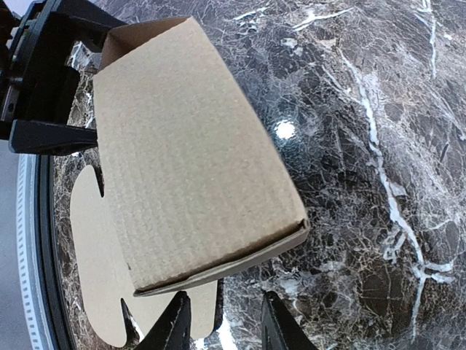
Distance from the small bright glare at (x=285, y=130) to the box at (x=202, y=200), in meters? Digits only.
0.125
closer to camera: the small bright glare or the box at (x=202, y=200)?
box
What width must the gripper clear to close on the small bright glare, in meters? Digits only.
0.015
